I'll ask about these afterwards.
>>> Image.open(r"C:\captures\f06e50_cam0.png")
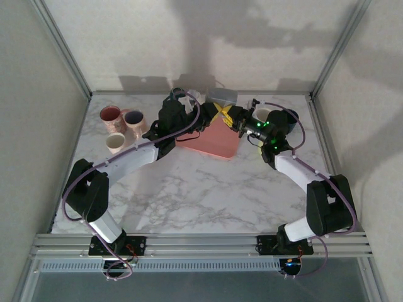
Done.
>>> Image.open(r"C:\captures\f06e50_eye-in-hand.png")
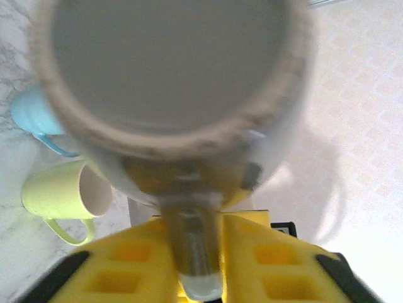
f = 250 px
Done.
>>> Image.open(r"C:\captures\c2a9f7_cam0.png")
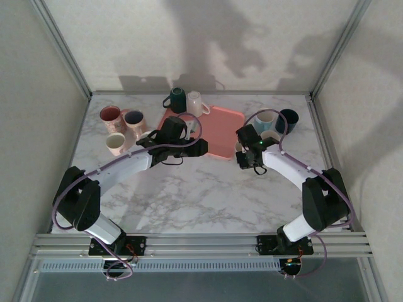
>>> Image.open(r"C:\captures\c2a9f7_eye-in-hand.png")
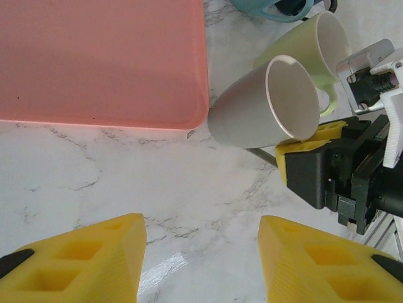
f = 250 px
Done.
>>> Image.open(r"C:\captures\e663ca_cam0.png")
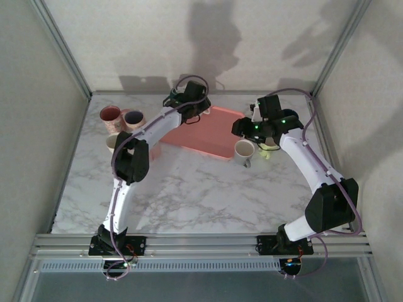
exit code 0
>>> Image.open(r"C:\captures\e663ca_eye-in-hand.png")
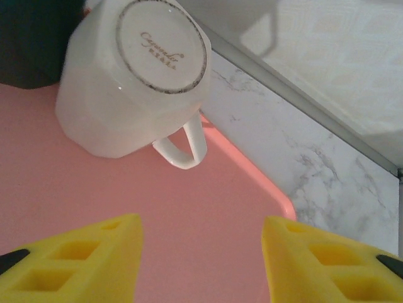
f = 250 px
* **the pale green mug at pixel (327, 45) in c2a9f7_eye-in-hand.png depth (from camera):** 32 centimeters
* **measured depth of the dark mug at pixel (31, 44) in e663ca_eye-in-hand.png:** 13 centimeters
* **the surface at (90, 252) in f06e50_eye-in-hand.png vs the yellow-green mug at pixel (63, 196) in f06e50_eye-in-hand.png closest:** the surface at (90, 252) in f06e50_eye-in-hand.png
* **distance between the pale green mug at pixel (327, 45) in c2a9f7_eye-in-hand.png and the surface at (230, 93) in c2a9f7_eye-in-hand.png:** 17 centimeters
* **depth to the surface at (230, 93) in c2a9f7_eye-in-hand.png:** 25 centimeters
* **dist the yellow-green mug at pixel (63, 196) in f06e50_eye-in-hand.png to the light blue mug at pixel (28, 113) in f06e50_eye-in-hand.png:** 12 centimeters
